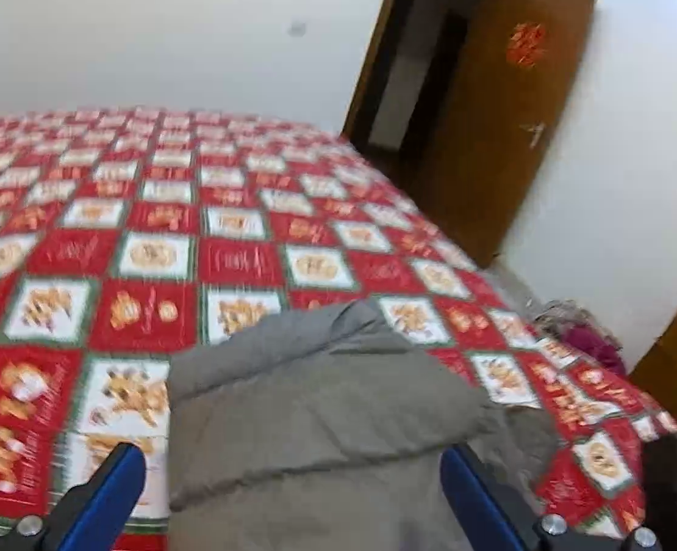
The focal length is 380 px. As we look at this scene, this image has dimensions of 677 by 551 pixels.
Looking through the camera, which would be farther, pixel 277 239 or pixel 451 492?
pixel 277 239

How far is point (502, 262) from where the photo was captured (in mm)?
2108

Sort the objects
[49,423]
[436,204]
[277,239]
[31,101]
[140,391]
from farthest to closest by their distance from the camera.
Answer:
[436,204], [31,101], [277,239], [140,391], [49,423]

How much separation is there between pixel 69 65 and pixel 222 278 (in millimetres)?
1834

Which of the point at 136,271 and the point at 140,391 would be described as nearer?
the point at 140,391

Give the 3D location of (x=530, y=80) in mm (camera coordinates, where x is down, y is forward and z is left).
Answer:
(-1170, 1743, -1133)

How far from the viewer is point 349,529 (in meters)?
0.160

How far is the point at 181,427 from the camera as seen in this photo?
0.641ft

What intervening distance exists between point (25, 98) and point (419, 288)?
6.670 feet

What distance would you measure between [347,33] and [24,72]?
67.13 inches

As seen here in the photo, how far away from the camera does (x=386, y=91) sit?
3382 millimetres

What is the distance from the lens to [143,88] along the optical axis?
1.527 meters

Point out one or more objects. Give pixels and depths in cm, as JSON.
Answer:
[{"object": "brown door", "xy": [503, 109], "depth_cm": 196.1}, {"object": "grey quilted puffer jacket", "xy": [332, 445], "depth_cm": 19.9}]

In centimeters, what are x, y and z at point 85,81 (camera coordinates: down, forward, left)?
(-104.2, 135.3, 118.8)

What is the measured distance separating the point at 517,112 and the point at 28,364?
2.353 metres

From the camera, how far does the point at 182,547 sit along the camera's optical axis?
13.7cm

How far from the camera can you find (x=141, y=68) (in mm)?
1465

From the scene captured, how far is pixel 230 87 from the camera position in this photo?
173.1 centimetres
